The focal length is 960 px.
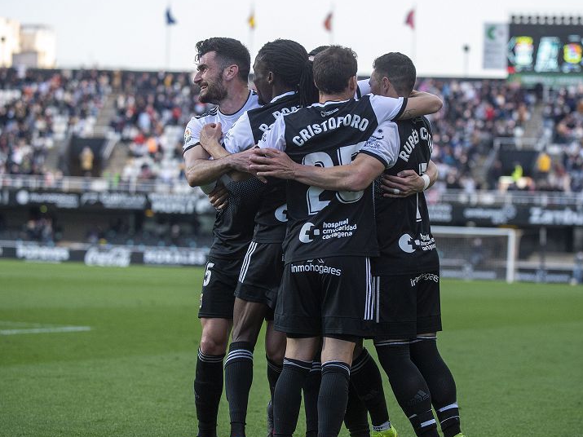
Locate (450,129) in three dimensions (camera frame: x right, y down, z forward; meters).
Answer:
(7.10, -3.99, 42.91)

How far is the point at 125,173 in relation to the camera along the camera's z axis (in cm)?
4326

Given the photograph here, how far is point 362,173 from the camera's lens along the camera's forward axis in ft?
16.6

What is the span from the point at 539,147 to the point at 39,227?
71.3ft

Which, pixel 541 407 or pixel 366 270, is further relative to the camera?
pixel 541 407

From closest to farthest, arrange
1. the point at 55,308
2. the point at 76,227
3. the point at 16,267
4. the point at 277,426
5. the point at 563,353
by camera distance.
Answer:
the point at 277,426 < the point at 563,353 < the point at 55,308 < the point at 16,267 < the point at 76,227

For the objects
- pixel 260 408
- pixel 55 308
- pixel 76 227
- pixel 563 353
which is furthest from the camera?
pixel 76 227

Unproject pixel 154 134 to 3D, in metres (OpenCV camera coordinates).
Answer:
(-6.29, -3.84, 44.45)

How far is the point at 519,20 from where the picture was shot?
46.3m

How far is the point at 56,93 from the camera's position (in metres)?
47.9

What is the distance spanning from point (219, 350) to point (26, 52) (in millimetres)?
56437

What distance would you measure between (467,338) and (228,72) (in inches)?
368

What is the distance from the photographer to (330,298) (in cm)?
514

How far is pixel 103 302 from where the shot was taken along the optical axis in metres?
18.7

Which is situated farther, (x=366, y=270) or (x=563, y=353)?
(x=563, y=353)

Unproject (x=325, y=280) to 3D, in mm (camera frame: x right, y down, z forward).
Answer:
(183, 328, 5135)

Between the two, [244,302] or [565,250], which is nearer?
[244,302]

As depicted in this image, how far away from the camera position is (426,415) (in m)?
5.35

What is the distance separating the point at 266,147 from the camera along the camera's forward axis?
5.21 metres

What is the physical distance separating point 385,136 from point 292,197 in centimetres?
61

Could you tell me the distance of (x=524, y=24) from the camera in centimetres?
4606

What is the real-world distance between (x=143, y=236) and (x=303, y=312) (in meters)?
35.1

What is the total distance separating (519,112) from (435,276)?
39.9m
